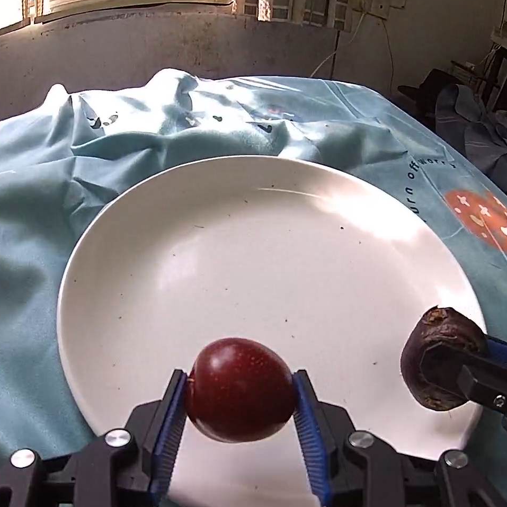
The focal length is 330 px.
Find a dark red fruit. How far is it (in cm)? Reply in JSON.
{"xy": [239, 394], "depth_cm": 9.4}
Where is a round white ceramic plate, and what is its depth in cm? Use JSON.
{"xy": [298, 258], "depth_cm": 22.2}
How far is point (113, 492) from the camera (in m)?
0.057
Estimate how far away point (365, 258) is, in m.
0.229
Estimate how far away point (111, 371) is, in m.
0.146
